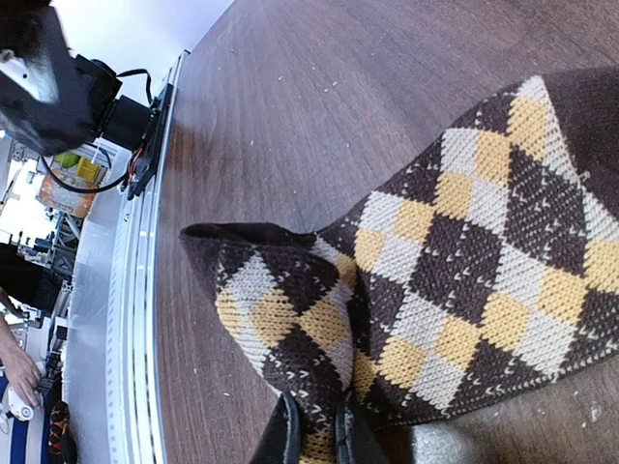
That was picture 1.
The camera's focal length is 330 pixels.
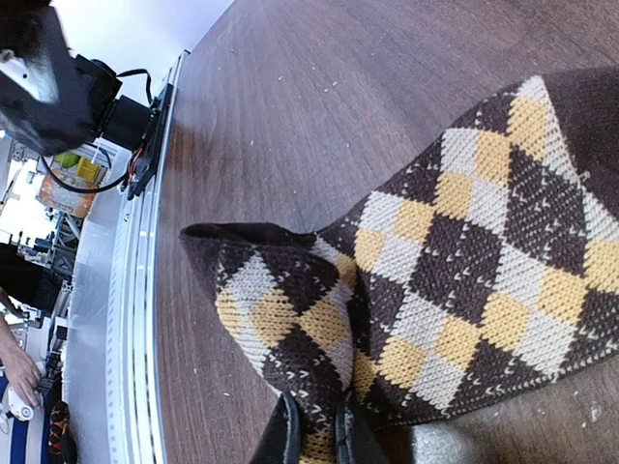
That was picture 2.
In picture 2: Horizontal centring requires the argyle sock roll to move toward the left.
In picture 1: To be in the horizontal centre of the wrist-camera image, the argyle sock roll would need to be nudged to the left.
